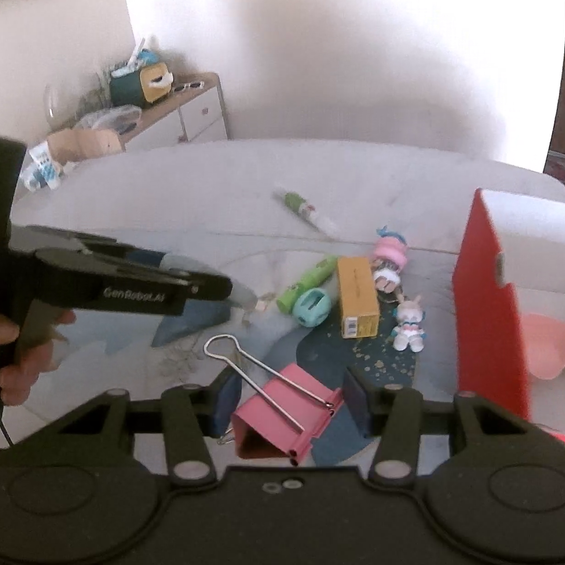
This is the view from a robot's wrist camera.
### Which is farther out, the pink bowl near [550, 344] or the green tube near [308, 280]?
The green tube.

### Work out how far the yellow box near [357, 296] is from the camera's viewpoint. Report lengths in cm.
27.7 cm.

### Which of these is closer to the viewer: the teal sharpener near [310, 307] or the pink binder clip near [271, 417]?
The pink binder clip.

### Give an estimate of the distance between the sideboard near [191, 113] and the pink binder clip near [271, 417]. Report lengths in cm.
108.6 cm.

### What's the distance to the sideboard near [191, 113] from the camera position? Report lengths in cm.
94.8 cm.

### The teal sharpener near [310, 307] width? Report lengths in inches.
1.5 in.

